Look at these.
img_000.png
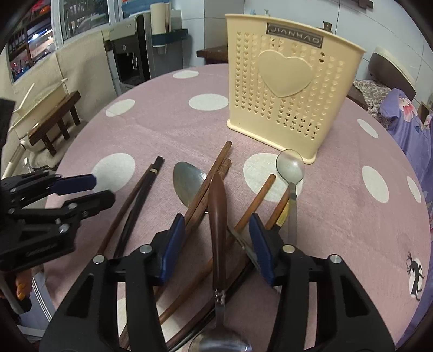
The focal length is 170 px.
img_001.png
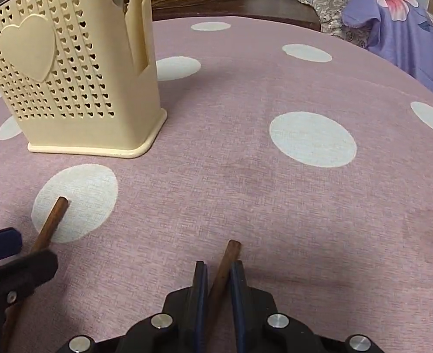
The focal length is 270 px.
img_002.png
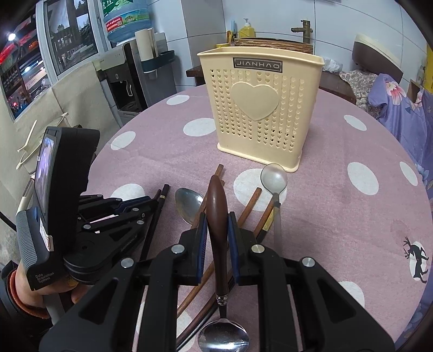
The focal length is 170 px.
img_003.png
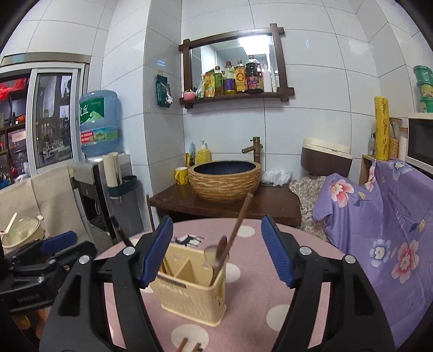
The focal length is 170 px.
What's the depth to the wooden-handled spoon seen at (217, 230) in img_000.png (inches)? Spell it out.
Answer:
Five inches.
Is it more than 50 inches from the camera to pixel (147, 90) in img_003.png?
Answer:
No.
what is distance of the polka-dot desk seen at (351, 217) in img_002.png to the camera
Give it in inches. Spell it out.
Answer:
Six inches.
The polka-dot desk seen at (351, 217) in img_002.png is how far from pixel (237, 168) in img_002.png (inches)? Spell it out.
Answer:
Seven inches.
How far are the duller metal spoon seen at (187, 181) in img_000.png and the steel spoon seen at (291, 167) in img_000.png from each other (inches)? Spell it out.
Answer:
Four inches.
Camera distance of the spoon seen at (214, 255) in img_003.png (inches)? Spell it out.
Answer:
Eight inches.
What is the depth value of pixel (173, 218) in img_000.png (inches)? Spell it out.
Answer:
Six inches.
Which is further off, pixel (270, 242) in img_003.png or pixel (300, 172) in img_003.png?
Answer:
Pixel (300, 172) in img_003.png.
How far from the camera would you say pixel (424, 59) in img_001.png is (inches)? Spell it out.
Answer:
Sixteen inches.
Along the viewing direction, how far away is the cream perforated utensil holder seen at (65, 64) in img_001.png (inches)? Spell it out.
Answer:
Five inches.
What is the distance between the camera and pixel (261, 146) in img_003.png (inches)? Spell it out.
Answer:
Thirty-eight inches.
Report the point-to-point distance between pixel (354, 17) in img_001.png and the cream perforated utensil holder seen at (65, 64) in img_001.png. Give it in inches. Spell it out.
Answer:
Twenty-one inches.
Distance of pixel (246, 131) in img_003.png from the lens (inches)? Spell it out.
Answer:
Forty-one inches.
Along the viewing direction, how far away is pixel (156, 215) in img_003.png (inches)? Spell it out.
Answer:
Thirty-eight inches.
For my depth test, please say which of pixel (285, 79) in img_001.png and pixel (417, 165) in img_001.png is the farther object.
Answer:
Pixel (285, 79) in img_001.png.
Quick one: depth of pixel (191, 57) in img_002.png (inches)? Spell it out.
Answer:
Twenty-eight inches.
